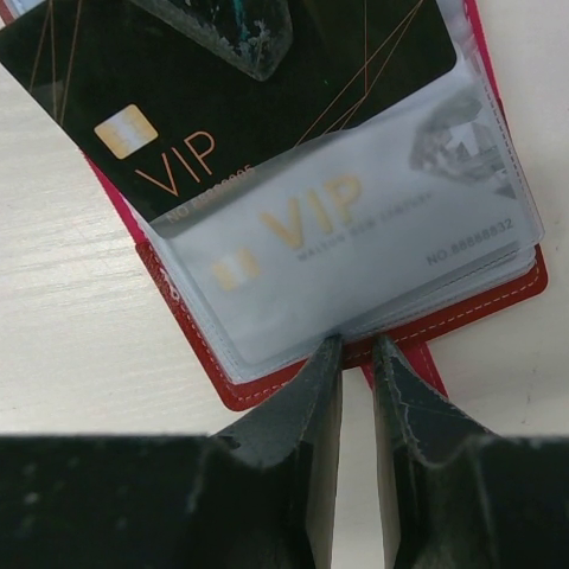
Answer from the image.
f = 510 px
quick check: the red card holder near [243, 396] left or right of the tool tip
left
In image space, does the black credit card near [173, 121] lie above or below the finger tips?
above
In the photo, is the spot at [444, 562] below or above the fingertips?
below
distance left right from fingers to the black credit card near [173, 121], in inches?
1.6 inches left
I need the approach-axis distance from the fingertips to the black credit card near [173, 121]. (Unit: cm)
roughly 2.0 centimeters
